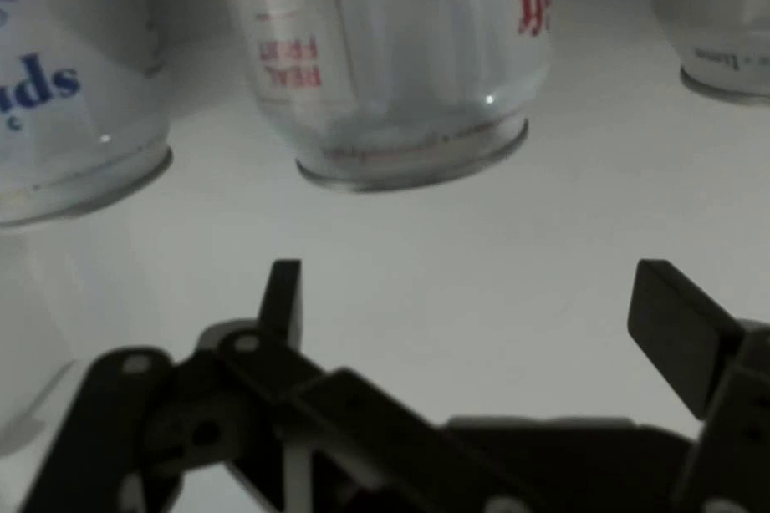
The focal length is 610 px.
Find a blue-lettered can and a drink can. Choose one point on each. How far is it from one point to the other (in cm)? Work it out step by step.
Blue-lettered can: at (5, 79), depth ≈ 11.9 cm
Drink can: at (391, 2), depth ≈ 10.0 cm
Gap across the image ≈ 7.4 cm
Depth gap = 11.9 - 10.0 = 1.9 cm
Distance = sqrt(gap across the image^2 + depth gap^2) = sqrt(7.4^2 + 1.9^2) = 7.6 cm
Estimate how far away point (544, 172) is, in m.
0.19
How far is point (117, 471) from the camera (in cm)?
8.4
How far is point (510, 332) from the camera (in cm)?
21.9
